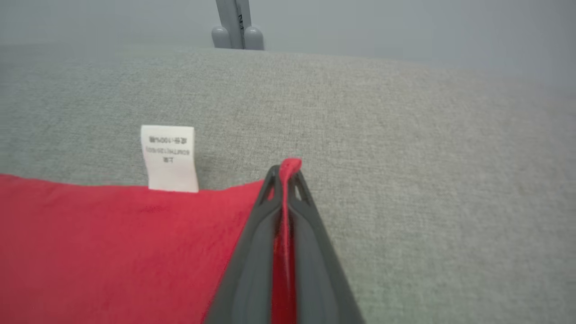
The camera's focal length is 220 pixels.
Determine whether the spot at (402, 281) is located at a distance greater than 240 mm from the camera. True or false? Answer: false
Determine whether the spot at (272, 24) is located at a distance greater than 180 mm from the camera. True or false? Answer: true
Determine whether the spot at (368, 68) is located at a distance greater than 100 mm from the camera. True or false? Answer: true
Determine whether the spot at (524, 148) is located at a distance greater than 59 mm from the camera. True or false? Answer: true
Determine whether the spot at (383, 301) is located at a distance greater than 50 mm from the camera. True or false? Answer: true
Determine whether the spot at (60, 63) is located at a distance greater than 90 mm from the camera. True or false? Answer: true
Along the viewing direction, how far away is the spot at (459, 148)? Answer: 140 mm
